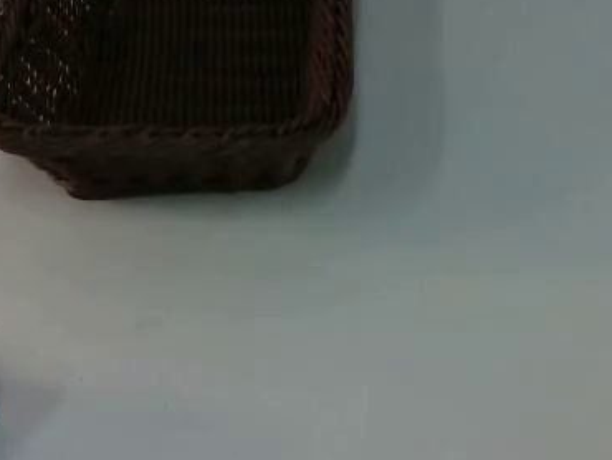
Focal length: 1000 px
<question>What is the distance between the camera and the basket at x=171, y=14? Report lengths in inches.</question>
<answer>26.7</answer>
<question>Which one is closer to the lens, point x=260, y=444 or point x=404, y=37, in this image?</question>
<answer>point x=260, y=444</answer>
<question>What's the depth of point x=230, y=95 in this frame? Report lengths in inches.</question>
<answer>24.3</answer>
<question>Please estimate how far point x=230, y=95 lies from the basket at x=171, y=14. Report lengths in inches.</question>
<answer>3.8</answer>
